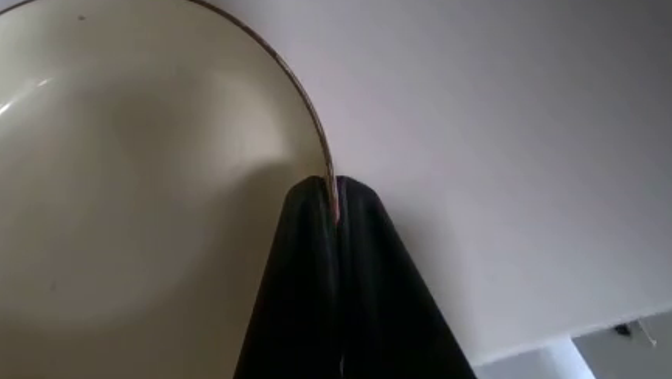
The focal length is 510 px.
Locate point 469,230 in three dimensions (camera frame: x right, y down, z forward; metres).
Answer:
(0.034, 0.011, 0.133)

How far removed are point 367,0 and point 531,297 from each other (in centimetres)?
9.2

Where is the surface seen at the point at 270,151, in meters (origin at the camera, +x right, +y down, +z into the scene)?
(-0.019, -0.011, 0.147)

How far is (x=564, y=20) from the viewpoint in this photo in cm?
14.0

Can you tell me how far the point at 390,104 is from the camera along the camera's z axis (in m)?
0.142

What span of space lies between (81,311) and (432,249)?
107 mm

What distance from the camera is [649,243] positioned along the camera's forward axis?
127 millimetres

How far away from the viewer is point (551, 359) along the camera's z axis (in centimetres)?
48.7

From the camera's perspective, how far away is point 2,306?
0.485ft

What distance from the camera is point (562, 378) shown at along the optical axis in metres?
0.482

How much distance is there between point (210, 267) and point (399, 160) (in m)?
0.065

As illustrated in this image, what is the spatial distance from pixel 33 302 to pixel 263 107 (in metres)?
0.094

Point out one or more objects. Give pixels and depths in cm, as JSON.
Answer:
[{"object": "beige plate", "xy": [64, 222], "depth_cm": 15.5}]

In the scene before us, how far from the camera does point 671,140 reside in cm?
13.2

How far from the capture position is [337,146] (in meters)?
0.142
